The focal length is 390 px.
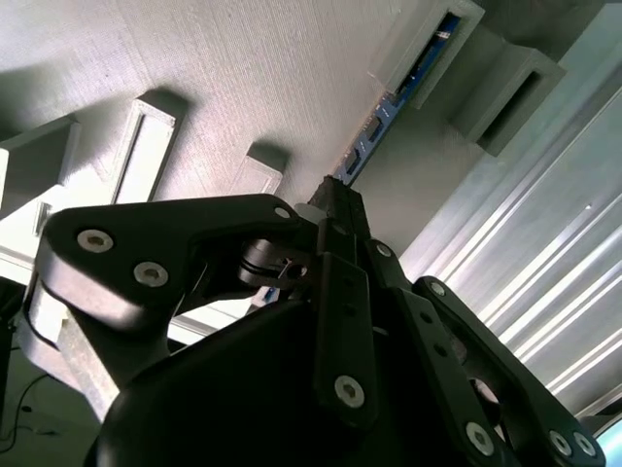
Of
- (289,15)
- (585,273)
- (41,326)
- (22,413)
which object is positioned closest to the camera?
(41,326)

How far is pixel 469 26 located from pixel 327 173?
78mm

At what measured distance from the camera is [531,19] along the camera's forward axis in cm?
14.1

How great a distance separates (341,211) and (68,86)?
122mm

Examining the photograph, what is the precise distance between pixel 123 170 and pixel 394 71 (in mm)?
116

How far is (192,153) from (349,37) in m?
0.08

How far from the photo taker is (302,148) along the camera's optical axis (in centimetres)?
16.7

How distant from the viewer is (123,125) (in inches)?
6.40

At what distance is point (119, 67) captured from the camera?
151 mm

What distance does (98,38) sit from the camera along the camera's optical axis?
145mm

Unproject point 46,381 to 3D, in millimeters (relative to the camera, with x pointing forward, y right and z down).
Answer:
(1379, -956, 549)

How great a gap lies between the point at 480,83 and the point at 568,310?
0.489ft

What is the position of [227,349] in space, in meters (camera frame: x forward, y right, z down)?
(0.071, -0.015, 0.022)

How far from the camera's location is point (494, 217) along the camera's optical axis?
18.8 cm

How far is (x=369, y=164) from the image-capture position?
0.17 m

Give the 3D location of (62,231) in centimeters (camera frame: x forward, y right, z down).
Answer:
(7.3, -4.7, 0.0)

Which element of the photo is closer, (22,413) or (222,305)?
(222,305)

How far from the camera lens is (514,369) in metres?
0.10

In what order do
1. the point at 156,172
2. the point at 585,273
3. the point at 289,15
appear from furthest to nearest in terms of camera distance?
1. the point at 585,273
2. the point at 156,172
3. the point at 289,15

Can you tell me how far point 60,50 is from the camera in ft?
0.48

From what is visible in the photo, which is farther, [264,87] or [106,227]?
[264,87]

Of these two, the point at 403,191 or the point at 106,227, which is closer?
the point at 106,227

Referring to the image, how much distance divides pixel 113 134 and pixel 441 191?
0.15 metres
